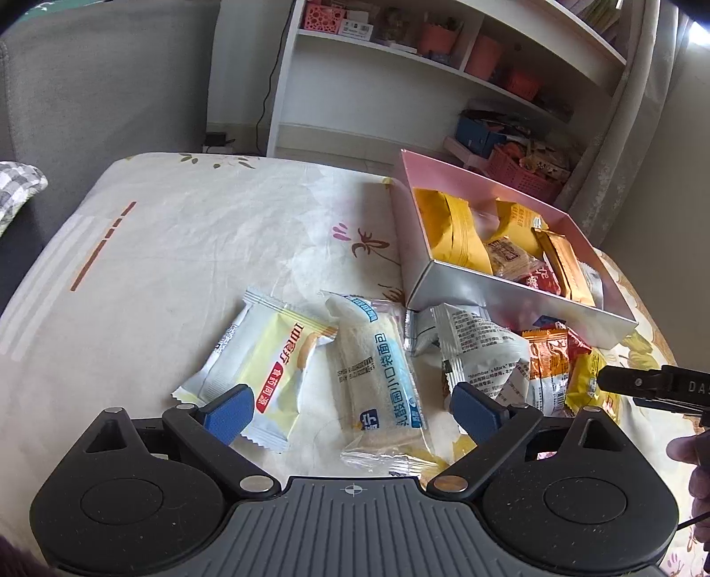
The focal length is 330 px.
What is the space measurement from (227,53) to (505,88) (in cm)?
89.2

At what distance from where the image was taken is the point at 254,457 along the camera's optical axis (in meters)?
0.145

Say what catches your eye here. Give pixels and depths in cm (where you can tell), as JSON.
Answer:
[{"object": "pink box", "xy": [524, 306], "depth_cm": 22.6}, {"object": "pale yellow packet", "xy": [266, 368], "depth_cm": 16.7}, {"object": "white packet", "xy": [479, 350], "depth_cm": 17.1}, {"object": "grey sofa", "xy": [102, 75]}, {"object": "blue-and-white bread packet", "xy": [381, 377], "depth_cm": 17.1}]

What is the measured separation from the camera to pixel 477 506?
54 millimetres

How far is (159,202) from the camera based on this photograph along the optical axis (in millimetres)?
247

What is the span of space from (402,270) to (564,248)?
168mm

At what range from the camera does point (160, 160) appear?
0.295m

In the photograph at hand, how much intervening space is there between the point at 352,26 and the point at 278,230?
836 millimetres

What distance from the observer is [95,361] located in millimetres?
148

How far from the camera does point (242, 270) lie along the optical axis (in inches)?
8.75

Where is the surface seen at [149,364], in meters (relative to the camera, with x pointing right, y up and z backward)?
(-0.116, -0.032, -0.159)

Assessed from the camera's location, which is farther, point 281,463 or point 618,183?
point 618,183

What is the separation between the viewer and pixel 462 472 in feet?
0.209

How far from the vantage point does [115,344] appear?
0.159 meters

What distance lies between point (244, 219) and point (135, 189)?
0.413 ft

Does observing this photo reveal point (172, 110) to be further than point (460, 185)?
Yes

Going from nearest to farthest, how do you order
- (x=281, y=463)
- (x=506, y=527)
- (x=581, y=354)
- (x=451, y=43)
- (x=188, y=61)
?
(x=506, y=527) < (x=281, y=463) < (x=581, y=354) < (x=188, y=61) < (x=451, y=43)

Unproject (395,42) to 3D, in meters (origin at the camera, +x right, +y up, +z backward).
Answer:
(0.115, 0.755, -0.716)
